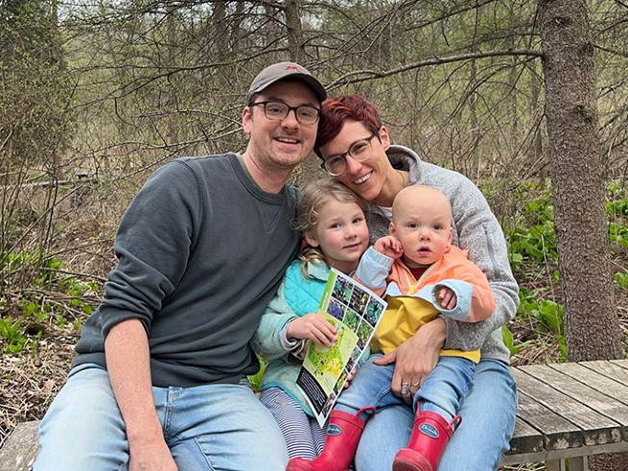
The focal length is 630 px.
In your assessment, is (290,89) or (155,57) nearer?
(290,89)

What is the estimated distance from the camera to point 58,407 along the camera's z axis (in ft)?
6.99

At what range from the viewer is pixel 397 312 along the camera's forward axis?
98.9 inches

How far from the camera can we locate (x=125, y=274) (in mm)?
2204

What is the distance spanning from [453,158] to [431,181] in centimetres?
333

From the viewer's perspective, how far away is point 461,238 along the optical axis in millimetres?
2589

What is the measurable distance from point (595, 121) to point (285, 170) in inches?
75.4

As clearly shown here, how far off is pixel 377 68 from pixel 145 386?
402 centimetres

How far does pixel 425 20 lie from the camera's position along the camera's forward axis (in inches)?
225

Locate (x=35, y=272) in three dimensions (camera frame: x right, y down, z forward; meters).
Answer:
(-2.30, 0.31, 5.19)

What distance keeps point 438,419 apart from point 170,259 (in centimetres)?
110

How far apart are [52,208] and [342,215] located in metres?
3.23

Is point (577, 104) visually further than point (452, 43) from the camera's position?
No

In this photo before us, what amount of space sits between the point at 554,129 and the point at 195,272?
7.26 ft

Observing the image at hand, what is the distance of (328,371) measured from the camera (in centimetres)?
240

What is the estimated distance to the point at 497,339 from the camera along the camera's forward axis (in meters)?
2.63

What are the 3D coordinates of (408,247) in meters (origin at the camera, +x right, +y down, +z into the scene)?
(0.37, 0.05, 2.49)

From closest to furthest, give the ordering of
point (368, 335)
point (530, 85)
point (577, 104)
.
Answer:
point (368, 335)
point (577, 104)
point (530, 85)

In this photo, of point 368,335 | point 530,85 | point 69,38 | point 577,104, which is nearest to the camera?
point 368,335

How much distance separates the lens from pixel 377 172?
268cm

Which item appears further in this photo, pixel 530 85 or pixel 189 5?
pixel 530 85

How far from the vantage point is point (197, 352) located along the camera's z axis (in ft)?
7.82

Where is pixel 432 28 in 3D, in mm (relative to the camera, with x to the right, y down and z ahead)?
(1161, -2023, 6173)
